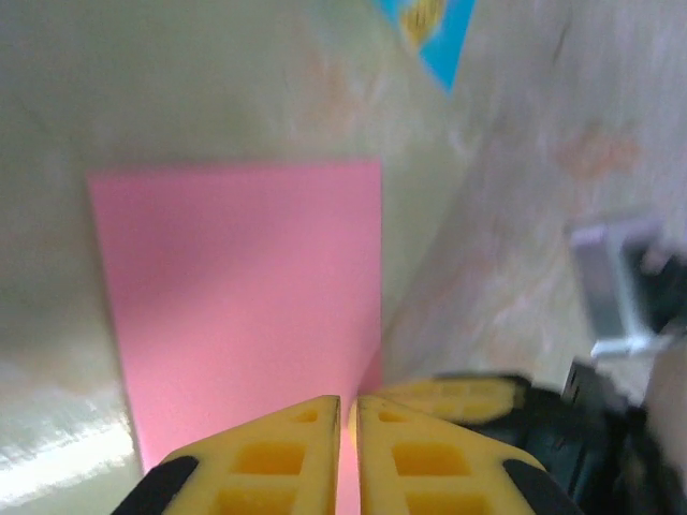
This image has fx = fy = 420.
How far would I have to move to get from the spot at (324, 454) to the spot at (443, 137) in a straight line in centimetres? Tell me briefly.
Measured point to point, the spot at (324, 454) and the spot at (443, 137) are 14.9 centimetres apart.

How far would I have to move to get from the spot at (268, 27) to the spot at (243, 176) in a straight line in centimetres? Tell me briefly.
Measured point to point, the spot at (268, 27) and the spot at (243, 176) are 4.4 centimetres apart.

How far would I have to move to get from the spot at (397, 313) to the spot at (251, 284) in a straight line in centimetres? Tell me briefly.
Measured point to point, the spot at (397, 313) and the spot at (251, 284) are 7.3 centimetres apart.

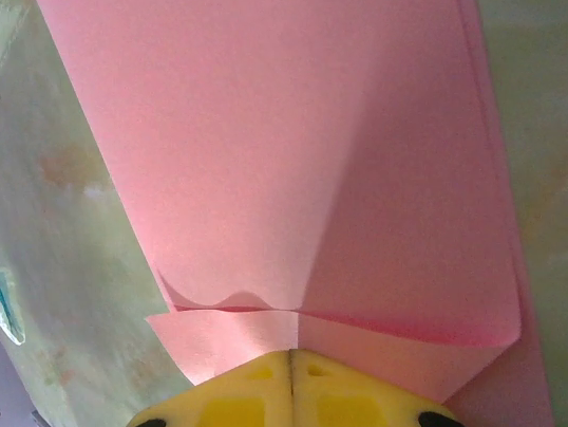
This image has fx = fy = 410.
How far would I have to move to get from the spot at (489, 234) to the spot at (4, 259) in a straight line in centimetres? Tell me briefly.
Measured point to point, the spot at (489, 234) and the spot at (4, 259) are 33.7 centimetres apart.

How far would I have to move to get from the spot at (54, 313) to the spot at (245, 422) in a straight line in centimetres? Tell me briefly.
Measured point to point, the spot at (54, 313) and the spot at (245, 422) are 22.5 centimetres apart.

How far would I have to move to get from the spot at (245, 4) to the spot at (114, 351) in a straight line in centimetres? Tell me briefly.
Measured point to point, the spot at (245, 4) and the spot at (114, 351) are 17.7 centimetres apart.

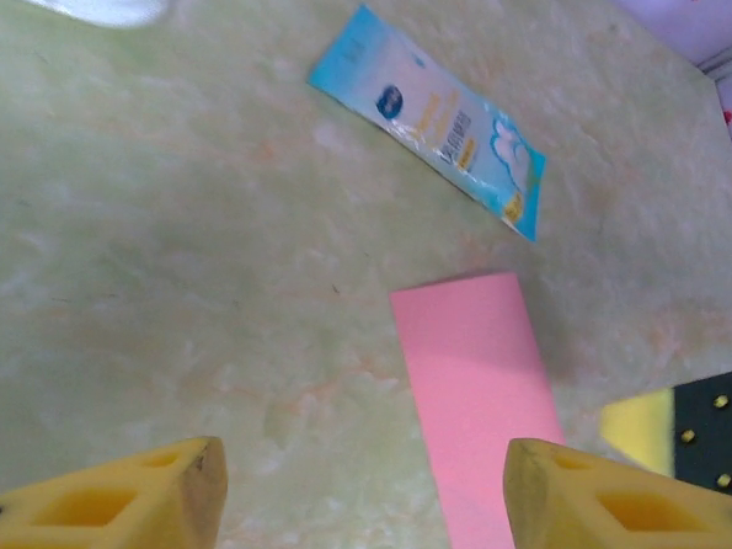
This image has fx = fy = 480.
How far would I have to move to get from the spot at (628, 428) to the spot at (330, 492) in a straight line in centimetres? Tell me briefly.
Measured point to point, the spot at (628, 428) and the spot at (330, 492) are 13.1 centimetres apart.

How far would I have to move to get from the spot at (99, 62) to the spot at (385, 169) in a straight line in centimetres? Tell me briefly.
Measured point to point, the spot at (99, 62) and the spot at (385, 169) are 15.5 centimetres apart.

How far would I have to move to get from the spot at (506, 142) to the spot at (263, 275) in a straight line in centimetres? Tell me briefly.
Measured point to point, the spot at (506, 142) and the spot at (263, 275) are 19.8 centimetres apart.

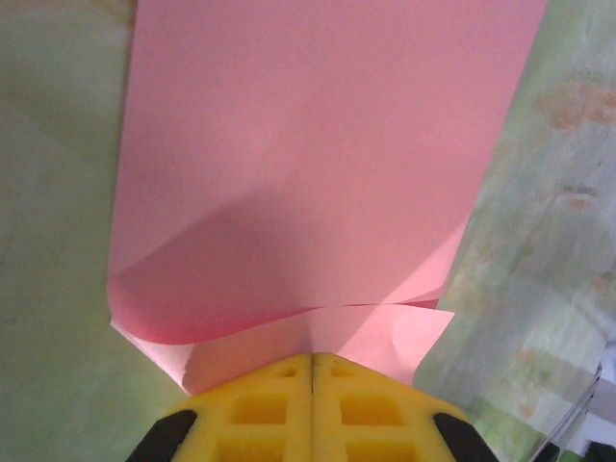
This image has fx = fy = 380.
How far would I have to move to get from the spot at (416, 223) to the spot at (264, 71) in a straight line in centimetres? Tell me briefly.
Measured point to point, the spot at (416, 223) and the spot at (264, 71) are 6.5 centimetres apart.

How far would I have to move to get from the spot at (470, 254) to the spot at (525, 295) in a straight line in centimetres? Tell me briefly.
Measured point to point, the spot at (470, 254) and the spot at (525, 295) are 8.6 centimetres apart.

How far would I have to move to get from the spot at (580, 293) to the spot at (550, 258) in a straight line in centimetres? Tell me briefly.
Measured point to point, the spot at (580, 293) and the spot at (550, 258) are 12.0 centimetres apart.

